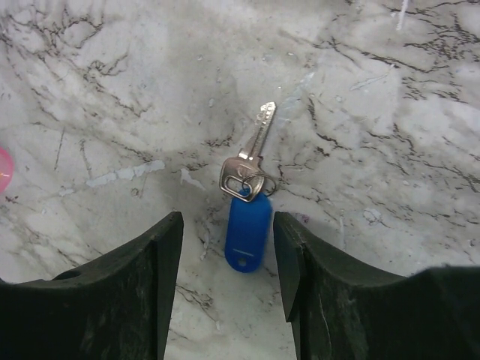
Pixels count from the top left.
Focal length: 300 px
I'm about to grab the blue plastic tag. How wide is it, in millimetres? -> 22 millimeters
